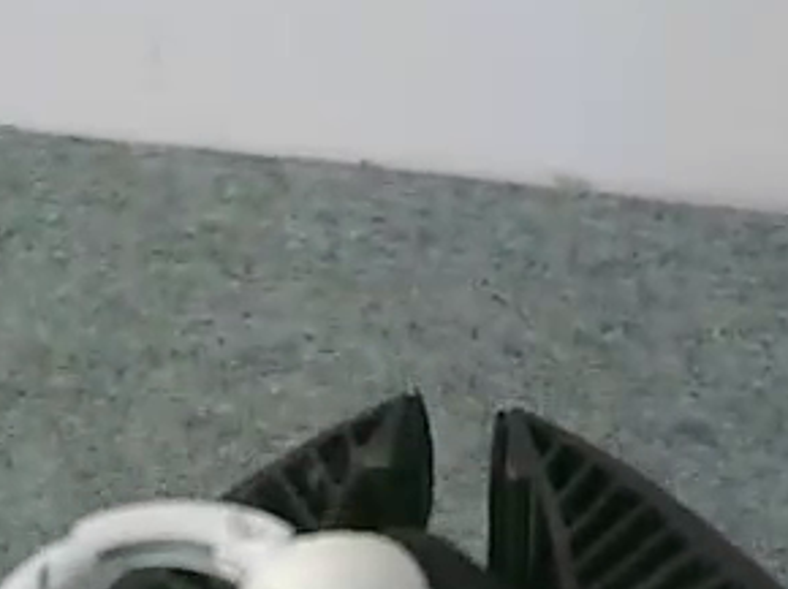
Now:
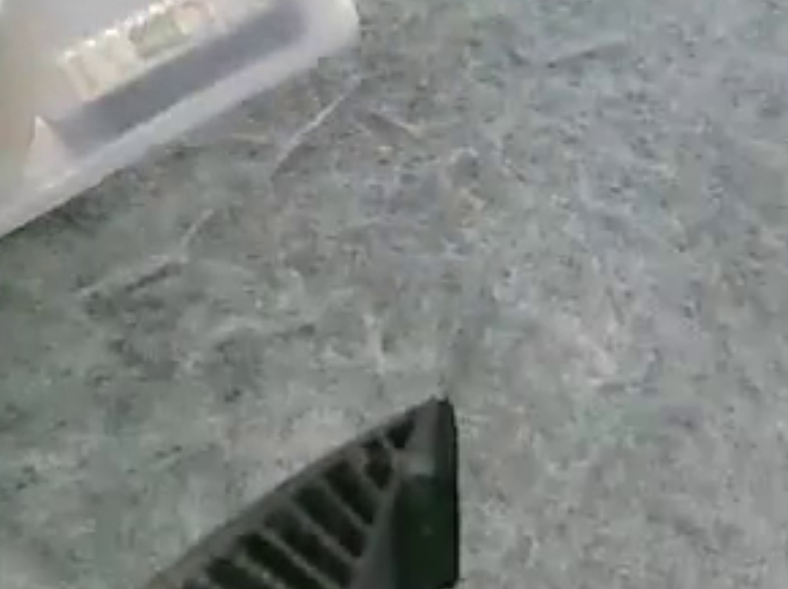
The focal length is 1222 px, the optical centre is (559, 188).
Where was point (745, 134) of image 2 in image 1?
out of view
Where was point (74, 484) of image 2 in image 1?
out of view
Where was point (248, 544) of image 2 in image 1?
on the gripper
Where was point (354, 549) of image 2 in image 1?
on the gripper
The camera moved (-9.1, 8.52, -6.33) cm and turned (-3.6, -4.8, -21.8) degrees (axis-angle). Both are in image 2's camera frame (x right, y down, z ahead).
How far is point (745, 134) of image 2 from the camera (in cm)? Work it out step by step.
Same point in image 1: out of view, so can't triangulate
Depth by eye: about 32.5 cm
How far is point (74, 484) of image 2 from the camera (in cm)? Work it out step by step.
Same point in image 1: out of view, so can't triangulate
Depth by eye: about 23.4 cm
